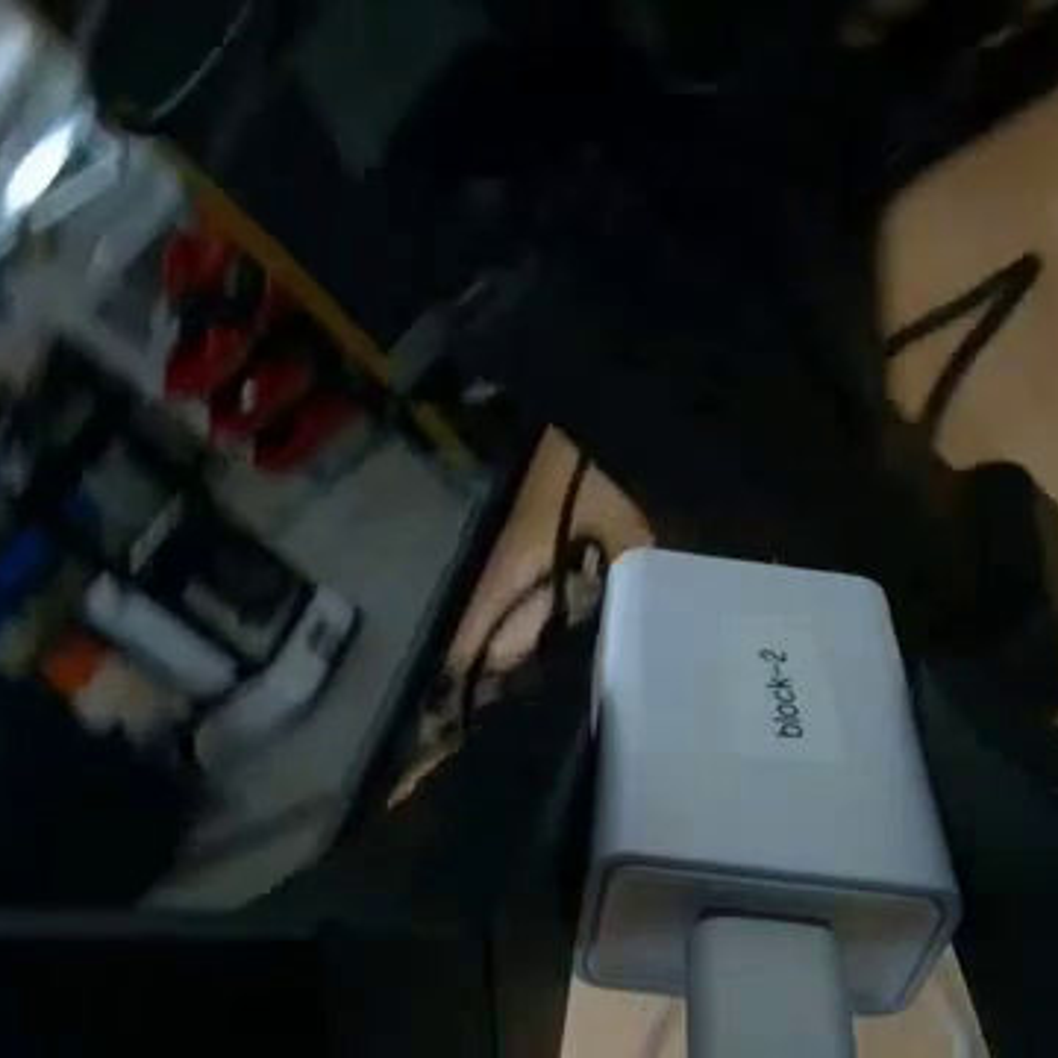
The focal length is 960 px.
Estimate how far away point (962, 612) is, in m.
0.231
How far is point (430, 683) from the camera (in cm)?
53.4
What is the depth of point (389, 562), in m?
3.704
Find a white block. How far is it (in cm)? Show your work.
Pixel: (771, 771)
Opposite edges: (599, 772), (927, 791)
Apparent size = sqrt((927 - 599)^2 + (791 - 772)^2) = 329 px
Real size ≈ 3.1 cm
Distance from the camera = focal length * real size / apparent size = 960 * 3.1 / 329 = 9.0 cm
